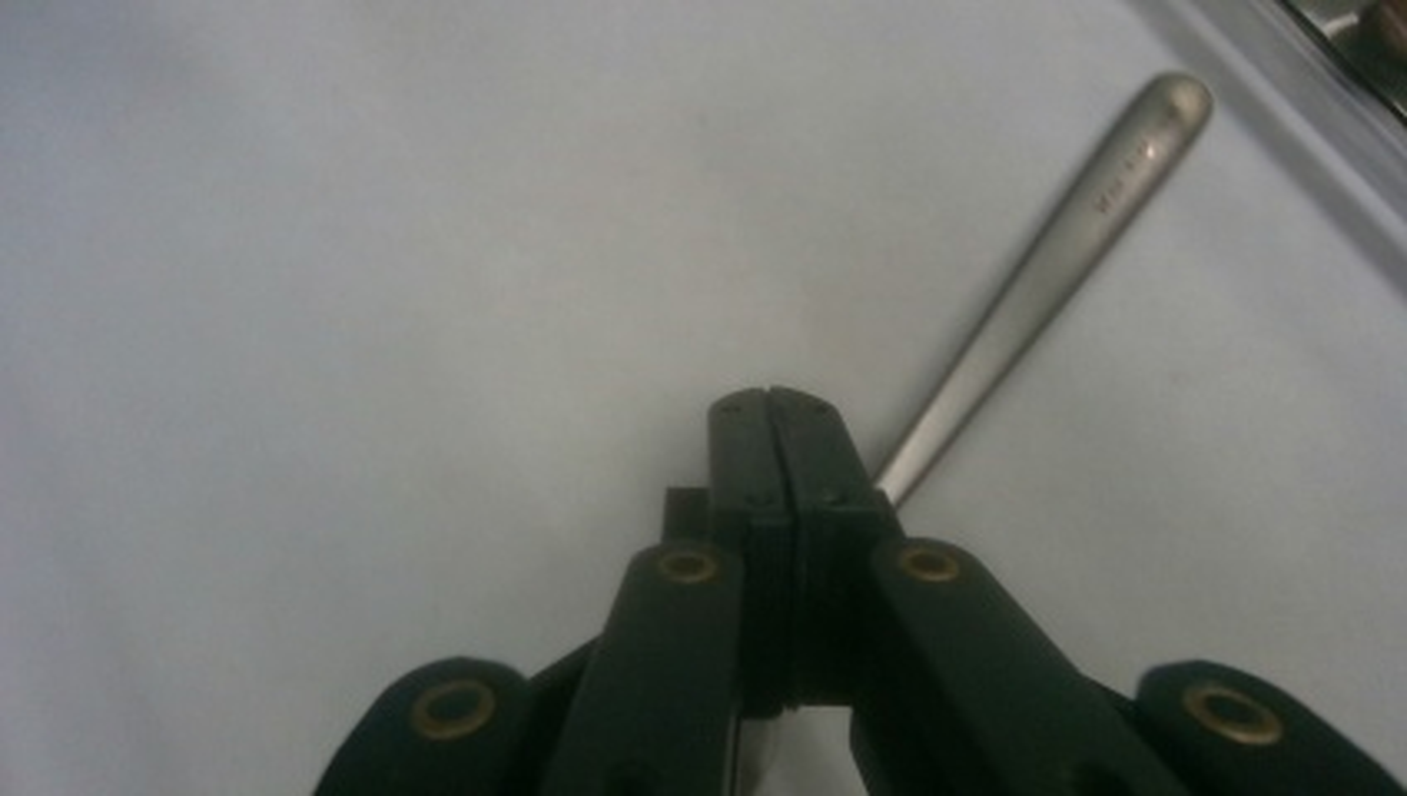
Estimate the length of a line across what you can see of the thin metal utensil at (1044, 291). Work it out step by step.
Physical size ≈ 1.0 cm
Opposite edges: (1014, 268), (1062, 304)
Size in pixels = sqrt((1062 - 1014)^2 + (304 - 268)^2) = 60 px
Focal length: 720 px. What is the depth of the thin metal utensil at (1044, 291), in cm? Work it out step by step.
Depth = focal length * physical size / size in pixels = 720 * 1.0 / 60 = 12.0 cm
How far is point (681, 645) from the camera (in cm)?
5.9
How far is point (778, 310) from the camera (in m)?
0.121
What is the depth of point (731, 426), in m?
0.089
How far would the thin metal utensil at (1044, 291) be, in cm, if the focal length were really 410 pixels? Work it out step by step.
Depth = focal length * physical size / size in pixels = 410 * 1.0 / 60 = 6.8 cm
